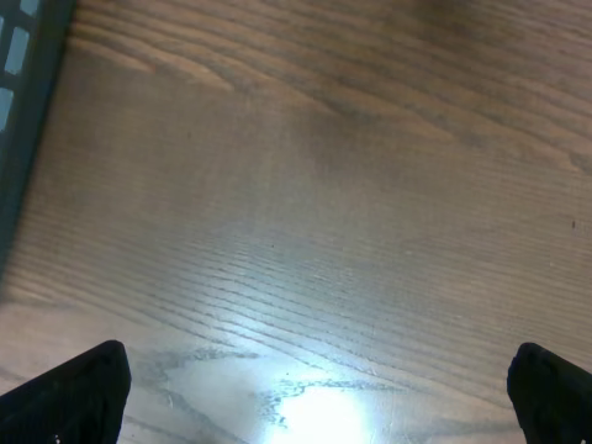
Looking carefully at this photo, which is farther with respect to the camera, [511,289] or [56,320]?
[56,320]

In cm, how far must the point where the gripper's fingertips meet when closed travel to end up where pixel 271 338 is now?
21.2

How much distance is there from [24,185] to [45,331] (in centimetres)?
11.1

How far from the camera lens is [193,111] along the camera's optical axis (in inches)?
11.46

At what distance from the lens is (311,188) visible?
0.289 metres

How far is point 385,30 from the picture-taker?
0.277 metres

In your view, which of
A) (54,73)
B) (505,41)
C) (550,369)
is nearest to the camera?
(550,369)

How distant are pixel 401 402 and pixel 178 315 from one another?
0.588 ft

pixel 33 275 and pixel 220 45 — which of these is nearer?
pixel 220 45

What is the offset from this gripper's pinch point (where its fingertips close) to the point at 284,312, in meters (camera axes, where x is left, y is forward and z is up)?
(0.012, 0.202, -0.033)

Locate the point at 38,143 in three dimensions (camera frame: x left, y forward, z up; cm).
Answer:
(18.8, 30.2, 5.7)

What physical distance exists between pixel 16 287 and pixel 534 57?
0.415m

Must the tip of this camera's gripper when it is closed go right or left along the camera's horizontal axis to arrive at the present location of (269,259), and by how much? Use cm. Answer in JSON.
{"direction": "left", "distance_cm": 2.3}

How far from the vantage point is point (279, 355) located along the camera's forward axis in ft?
0.982

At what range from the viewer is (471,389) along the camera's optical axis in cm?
29.0

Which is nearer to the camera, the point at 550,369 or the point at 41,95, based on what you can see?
the point at 550,369

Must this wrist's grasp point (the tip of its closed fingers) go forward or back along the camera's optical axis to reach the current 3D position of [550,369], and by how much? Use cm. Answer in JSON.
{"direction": "back", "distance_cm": 1.9}

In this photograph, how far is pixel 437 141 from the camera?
279 millimetres

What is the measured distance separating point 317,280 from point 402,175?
97 mm

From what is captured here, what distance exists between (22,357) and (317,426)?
0.232m

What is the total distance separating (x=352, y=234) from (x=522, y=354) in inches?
7.97

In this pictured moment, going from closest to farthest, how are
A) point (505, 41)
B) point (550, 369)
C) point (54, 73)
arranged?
point (550, 369) → point (505, 41) → point (54, 73)

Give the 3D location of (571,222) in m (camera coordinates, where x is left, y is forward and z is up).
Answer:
(-0.198, 0.276, 0.000)

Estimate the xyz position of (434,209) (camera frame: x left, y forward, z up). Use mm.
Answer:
(-100, 283, 9)

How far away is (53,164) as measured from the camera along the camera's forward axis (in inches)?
11.89

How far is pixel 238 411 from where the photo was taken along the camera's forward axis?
0.305 m

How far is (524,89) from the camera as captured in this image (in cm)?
27.2
